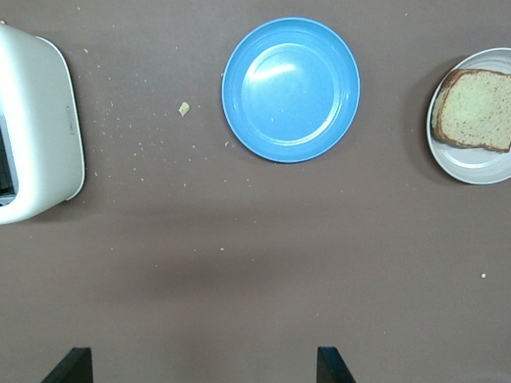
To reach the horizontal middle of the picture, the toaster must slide right.
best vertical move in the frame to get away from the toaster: down
